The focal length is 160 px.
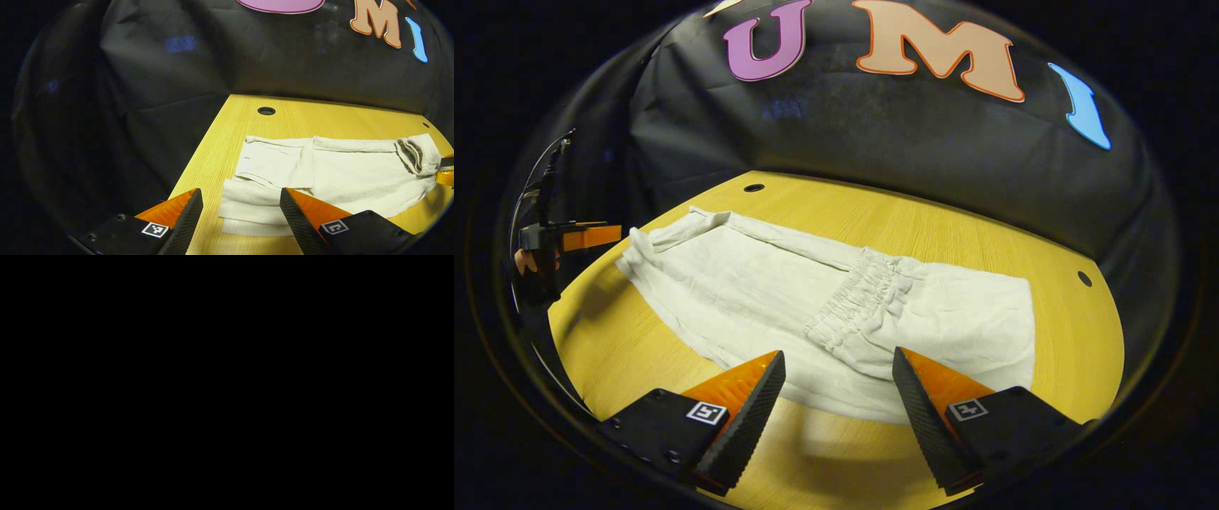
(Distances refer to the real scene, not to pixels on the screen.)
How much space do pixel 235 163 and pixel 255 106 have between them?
26.5 cm

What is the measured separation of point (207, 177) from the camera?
0.240m

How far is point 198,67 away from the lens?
474 millimetres

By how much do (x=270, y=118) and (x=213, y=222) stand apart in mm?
323

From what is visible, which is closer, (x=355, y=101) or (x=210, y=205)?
(x=210, y=205)

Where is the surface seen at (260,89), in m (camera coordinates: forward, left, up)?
(0.529, -0.119, 0.151)

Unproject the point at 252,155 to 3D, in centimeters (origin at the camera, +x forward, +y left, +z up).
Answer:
(28.0, -4.7, -5.8)

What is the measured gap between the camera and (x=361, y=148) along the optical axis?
24.5 centimetres

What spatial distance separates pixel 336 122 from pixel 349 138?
0.084 m

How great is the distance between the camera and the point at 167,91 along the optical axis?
50.5 centimetres

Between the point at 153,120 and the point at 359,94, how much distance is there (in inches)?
32.02

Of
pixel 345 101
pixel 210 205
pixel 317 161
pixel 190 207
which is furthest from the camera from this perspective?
pixel 345 101

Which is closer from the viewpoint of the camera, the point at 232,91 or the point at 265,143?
the point at 265,143

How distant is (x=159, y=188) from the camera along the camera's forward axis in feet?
2.405

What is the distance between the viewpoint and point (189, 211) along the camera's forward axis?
100 mm

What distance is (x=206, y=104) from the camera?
56.1 cm

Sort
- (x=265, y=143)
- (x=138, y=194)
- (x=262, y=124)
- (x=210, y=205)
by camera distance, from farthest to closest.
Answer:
1. (x=138, y=194)
2. (x=262, y=124)
3. (x=265, y=143)
4. (x=210, y=205)

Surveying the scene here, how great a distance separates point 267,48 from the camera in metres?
0.416

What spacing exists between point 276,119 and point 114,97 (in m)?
0.556

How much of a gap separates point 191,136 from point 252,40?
0.470 metres

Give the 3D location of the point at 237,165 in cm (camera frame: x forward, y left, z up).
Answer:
(25.8, -1.7, -7.3)

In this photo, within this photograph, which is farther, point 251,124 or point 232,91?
point 232,91

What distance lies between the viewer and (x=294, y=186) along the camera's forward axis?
19.5 cm
